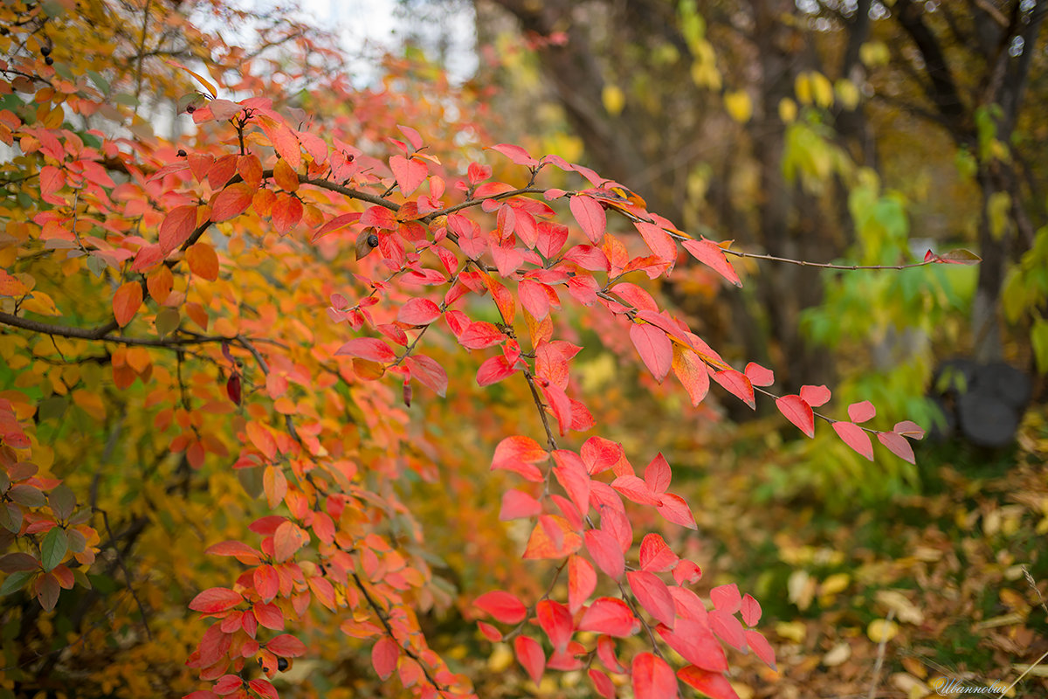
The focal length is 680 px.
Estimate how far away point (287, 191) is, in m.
0.48
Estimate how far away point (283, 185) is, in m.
0.46
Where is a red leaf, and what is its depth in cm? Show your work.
Pixel: (695, 645)
Endpoints: (659, 626), (727, 666)
Apparent size = sqrt((727 - 659)^2 + (666 - 626)^2) = 79 px
True size ≈ 4.5 cm
Distance = focal length * true size / apparent size = 680 * 4.5 / 79 = 38.7 cm
